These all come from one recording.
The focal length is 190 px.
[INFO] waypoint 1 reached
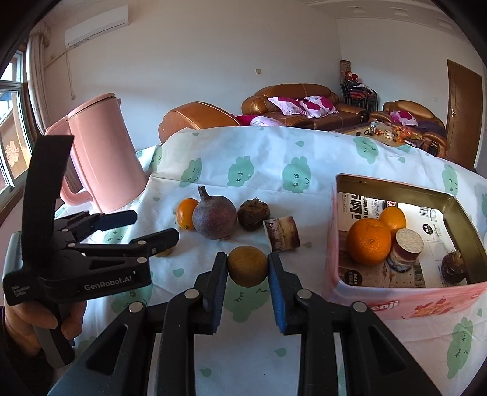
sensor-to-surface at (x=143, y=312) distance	6.1cm
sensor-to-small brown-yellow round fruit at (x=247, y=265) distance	10.8cm
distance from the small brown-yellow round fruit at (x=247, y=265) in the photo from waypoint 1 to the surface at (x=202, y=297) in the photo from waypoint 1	3.9cm
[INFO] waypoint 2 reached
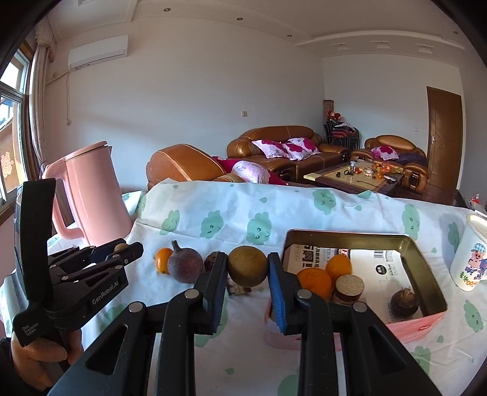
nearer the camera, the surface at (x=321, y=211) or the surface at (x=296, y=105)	The surface at (x=321, y=211)
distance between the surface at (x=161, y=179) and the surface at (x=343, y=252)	159.4cm
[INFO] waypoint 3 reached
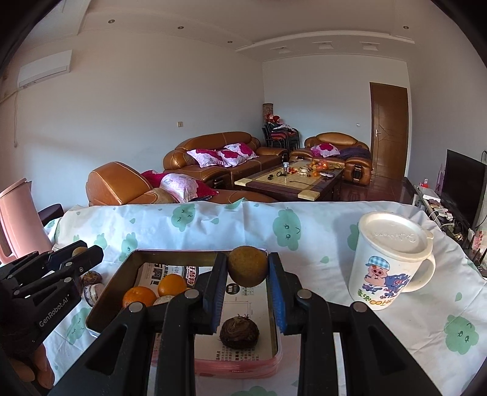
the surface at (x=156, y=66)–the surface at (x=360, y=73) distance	395.4cm
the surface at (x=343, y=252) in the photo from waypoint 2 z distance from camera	24.9cm
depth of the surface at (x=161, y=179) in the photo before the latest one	152.7cm
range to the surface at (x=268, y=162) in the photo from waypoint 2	213.9cm
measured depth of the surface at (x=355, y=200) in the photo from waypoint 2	30.5cm
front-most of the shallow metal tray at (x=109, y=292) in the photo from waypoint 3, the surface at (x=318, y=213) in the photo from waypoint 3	The shallow metal tray at (x=109, y=292) in the photo from waypoint 3
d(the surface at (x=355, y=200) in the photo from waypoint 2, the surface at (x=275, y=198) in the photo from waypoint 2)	15.2cm
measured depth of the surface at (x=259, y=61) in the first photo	217.1cm
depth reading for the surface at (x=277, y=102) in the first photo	213.8cm
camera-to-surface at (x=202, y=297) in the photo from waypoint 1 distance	7.6cm
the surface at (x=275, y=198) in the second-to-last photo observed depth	33.8cm
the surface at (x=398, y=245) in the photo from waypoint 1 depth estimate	12.8cm
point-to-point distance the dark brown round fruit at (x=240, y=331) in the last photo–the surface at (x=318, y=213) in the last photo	22.0cm
